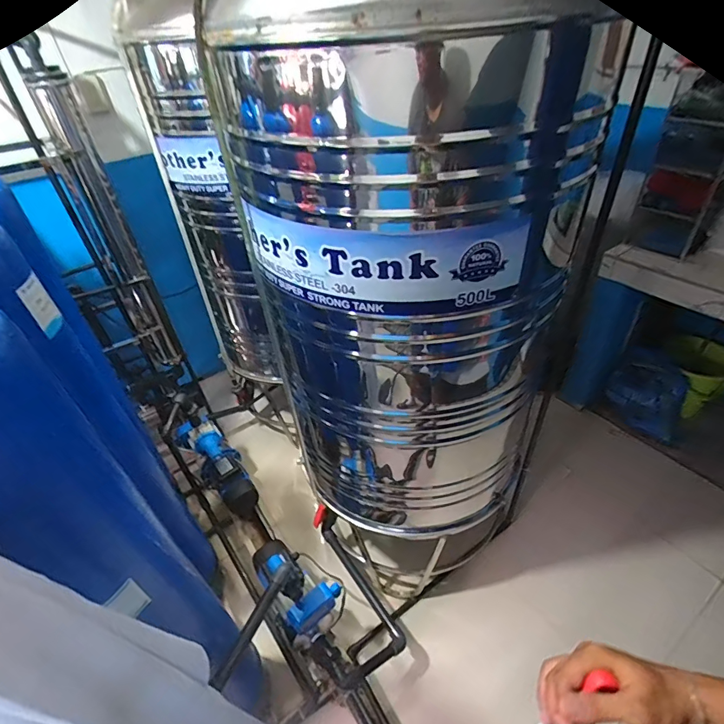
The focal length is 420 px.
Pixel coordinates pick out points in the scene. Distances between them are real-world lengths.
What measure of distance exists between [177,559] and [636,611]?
1.77m

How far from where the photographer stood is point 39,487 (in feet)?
1.82

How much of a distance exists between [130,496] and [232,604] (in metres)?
1.12

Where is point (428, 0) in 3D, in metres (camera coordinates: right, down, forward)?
(0.075, -0.407, 0.470)

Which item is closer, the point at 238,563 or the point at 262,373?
the point at 238,563

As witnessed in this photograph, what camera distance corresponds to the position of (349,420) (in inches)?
42.00

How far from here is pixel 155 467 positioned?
3.905 feet

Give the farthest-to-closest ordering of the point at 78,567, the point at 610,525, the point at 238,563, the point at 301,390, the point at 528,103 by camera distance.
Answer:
the point at 610,525, the point at 238,563, the point at 301,390, the point at 528,103, the point at 78,567

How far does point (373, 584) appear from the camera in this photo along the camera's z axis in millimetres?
1625

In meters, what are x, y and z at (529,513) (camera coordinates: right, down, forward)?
(0.772, 0.699, 1.925)

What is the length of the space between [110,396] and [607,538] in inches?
80.17

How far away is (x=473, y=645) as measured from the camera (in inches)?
58.56

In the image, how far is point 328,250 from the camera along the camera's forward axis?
0.73 meters

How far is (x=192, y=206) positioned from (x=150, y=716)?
146.9cm

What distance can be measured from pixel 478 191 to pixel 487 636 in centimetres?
154.5

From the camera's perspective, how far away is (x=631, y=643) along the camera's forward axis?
1.58 m

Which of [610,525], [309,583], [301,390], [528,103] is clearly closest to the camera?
[528,103]

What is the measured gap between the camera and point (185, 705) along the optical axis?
2.083 feet

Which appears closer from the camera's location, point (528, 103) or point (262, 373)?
point (528, 103)

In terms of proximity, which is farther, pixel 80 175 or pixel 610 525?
pixel 610 525

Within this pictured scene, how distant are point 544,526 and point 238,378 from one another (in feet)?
5.29

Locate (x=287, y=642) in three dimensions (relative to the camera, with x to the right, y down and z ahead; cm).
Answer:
(-24.3, 90.8, 135.4)

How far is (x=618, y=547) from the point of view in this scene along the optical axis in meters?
1.84
